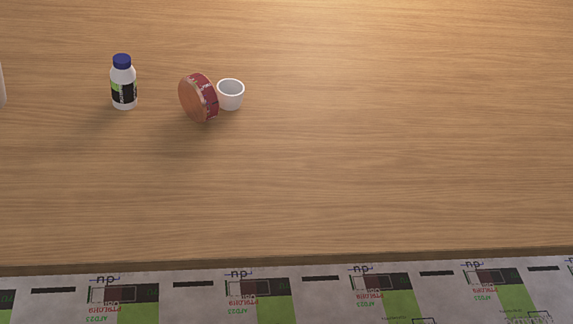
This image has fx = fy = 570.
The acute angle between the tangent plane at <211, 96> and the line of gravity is 38 deg.
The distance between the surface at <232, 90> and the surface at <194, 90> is 12.3 cm.
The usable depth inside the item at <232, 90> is 3.7 cm.
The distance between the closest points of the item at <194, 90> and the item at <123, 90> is 7.2 cm.
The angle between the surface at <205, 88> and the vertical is 61 deg.
